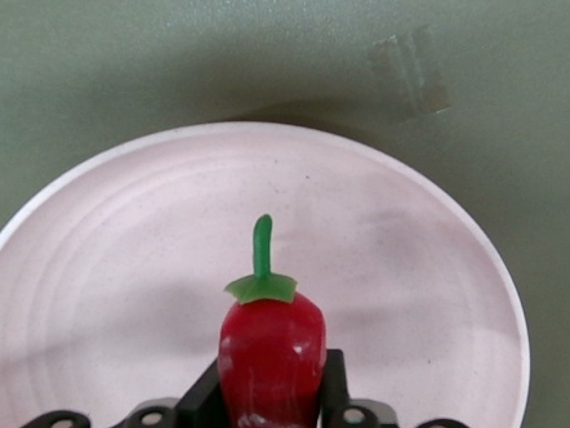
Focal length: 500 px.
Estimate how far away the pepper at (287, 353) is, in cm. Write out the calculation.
Real size: about 3.0 cm
Opposite edges: (218, 353), (326, 353)
Size in pixels = 326 - 218 = 108 px
Depth = focal length * real size / size in pixels = 500 * 3.0 / 108 = 13.9 cm
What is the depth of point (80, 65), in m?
0.166
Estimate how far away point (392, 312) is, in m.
0.188
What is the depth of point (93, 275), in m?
0.180
